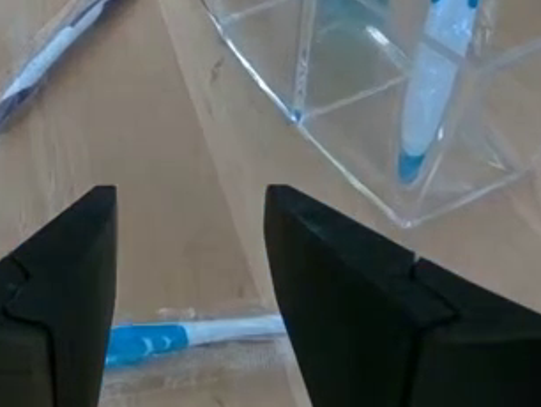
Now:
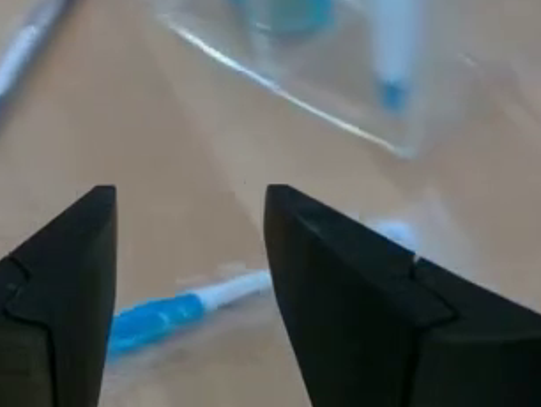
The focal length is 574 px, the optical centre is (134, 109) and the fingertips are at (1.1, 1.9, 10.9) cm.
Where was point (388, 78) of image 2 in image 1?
[409, 149]
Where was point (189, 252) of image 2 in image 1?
[179, 282]
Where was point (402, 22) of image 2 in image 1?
[438, 99]
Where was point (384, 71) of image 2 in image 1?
[408, 141]
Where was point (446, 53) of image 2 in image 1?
[471, 140]
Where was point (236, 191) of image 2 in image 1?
[237, 228]
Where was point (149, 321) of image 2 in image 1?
[132, 343]
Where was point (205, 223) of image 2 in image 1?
[201, 256]
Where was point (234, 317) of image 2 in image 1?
[212, 355]
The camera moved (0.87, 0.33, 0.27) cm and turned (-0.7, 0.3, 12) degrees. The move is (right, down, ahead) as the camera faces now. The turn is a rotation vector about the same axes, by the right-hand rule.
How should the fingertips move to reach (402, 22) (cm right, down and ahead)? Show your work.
In image 1: (438, 99)
Lens distortion: small
Without the rotation = (438, 99) rotated by (0.7, -0.3, -12) degrees = (425, 29)
Disparity in x = 425 - 402 = 23 px
Pixels from centre = 425 - 134 = 291 px
Depth = (focal length * move right - pixels from centre * move ahead) / disparity = (574 * 0.87 - 291 * 0.27) / 23 = (499.38 - 78.57) / 23 = 420.81 / 23 = 18.3 cm
Right of the camera = (x - centre x) * depth / focal length = (402 - 134) * 18.3 / 574 = 8.5 cm
Down from the camera = (y - centre y) * depth / focal length = (22 - 109) * 18.3 / 574 = -2.8 cm
From the fingertips = (right, down, depth) - fingertips = (8.5, -2.8, 18.3) - (1.1, 1.9, 10.9) = (7.4, -4.7, 7.4) cm
If I closed now, would that point be between the fingertips? no
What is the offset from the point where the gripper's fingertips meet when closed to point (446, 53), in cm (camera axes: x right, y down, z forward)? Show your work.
In image 1: (471, 140)
Lens distortion: small
Without the rotation = (471, 140) rotated by (0.7, -0.3, -12) degrees = (465, 63)
Disparity in x = 465 - 446 = 19 px
Pixels from centre = 465 - 134 = 331 px
Depth = (focal length * move right - pixels from centre * move ahead) / disparity = (574 * 0.87 - 331 * 0.27) / 19 = (499.38 - 89.37) / 19 = 410.01 / 19 = 21.6 cm
Right of the camera = (x - centre x) * depth / focal length = (446 - 134) * 21.6 / 574 = 11.7 cm
Down from the camera = (y - centre y) * depth / focal length = (53 - 109) * 21.6 / 574 = -2.1 cm
From the fingertips = (right, down, depth) - fingertips = (11.7, -2.1, 21.6) - (1.1, 1.9, 10.9) = (10.6, -4.0, 10.7) cm
If I closed now, would that point be between the fingertips? no
